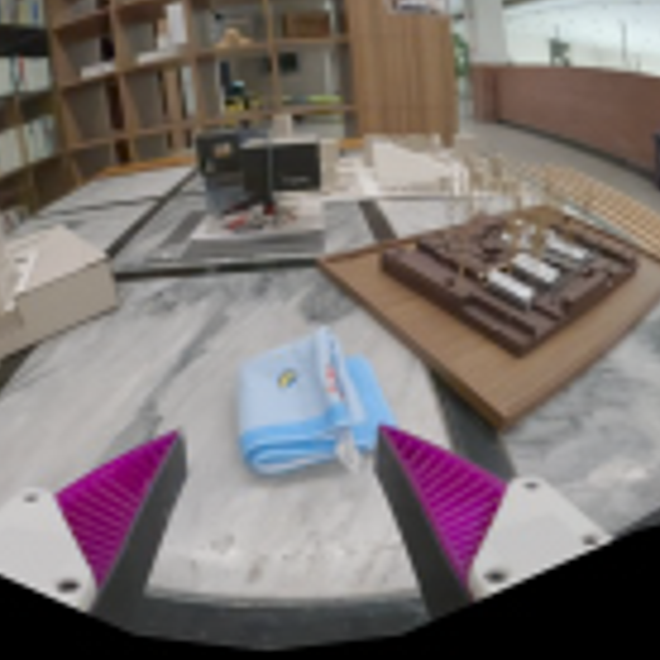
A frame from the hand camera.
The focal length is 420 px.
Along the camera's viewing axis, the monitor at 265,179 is 77.4 cm out.
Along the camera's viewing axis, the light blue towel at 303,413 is 37.0 cm out.
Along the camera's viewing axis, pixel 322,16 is 252.7 cm out.
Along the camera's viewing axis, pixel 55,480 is 32.5 cm out.
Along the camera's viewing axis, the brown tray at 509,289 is 51.4 cm out.
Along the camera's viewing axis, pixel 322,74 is 604.4 cm out.
